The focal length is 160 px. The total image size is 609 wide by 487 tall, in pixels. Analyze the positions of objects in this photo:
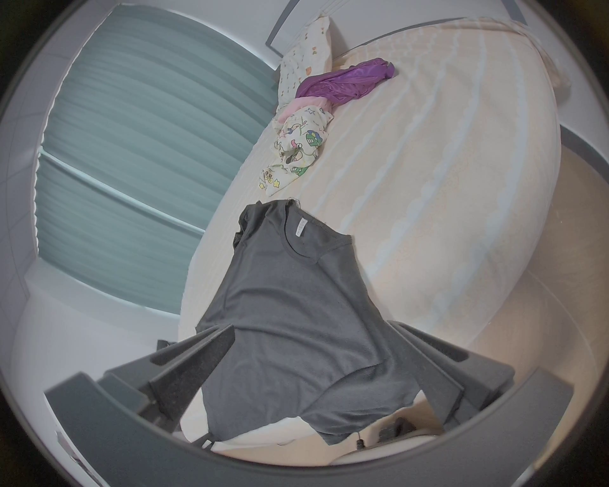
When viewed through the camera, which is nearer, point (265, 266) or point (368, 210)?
point (368, 210)

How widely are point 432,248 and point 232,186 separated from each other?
1.20 meters

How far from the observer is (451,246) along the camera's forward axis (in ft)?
0.39

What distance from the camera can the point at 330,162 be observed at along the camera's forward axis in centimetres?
30.0

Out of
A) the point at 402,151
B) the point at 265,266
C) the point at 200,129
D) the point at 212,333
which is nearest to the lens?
the point at 212,333

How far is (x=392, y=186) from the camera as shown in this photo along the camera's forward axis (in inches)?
7.27

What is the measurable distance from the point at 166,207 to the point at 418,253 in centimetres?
194.6

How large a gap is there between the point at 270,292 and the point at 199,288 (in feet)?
2.20

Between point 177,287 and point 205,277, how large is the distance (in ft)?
5.61

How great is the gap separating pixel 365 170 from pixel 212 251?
0.80 meters

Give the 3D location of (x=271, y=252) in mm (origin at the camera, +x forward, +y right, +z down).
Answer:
(327, -66, 17)

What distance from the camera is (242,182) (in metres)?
0.86

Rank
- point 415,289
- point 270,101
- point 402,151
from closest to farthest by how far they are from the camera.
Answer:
point 415,289 < point 402,151 < point 270,101

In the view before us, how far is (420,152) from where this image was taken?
0.17 meters

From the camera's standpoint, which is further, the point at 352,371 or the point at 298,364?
the point at 298,364

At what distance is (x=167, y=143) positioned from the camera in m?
1.06

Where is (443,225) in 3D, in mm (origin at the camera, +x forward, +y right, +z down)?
(127, 132, -17)

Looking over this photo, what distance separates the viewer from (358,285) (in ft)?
0.55

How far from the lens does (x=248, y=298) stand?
32.2 cm

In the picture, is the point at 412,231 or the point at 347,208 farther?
the point at 347,208

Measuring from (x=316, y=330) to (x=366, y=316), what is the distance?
0.07 meters

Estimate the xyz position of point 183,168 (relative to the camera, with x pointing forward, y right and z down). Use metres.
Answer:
(1.245, -1.128, -0.704)

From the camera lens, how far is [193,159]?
1.25 metres
